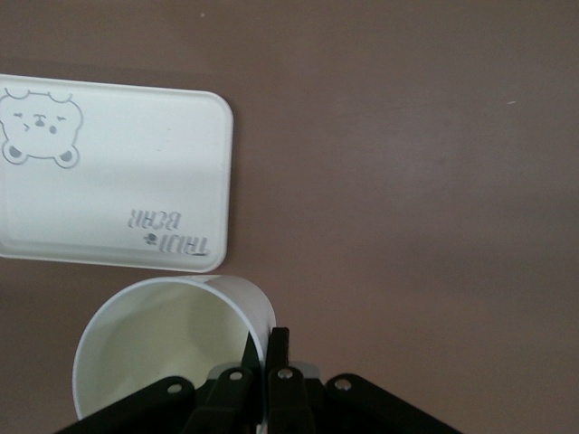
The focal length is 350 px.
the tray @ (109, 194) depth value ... 432 mm
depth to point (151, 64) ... 412 mm
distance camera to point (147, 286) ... 158 mm
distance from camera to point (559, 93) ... 419 mm
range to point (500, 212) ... 440 mm
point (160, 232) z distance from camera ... 440 mm
